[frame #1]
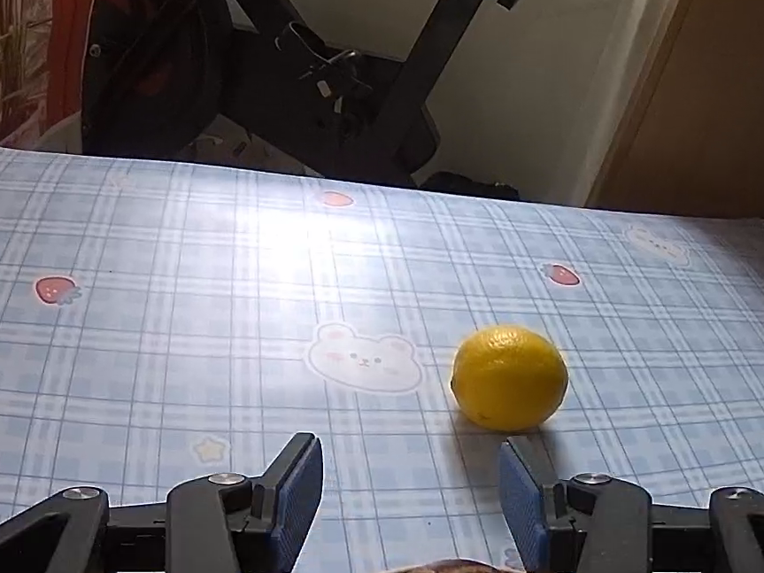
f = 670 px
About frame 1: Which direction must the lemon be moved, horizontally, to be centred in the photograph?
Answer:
left
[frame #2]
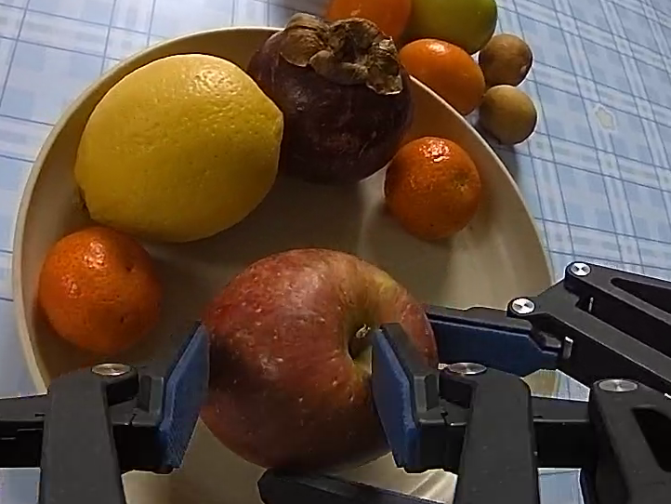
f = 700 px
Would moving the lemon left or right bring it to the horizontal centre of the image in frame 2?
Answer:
right
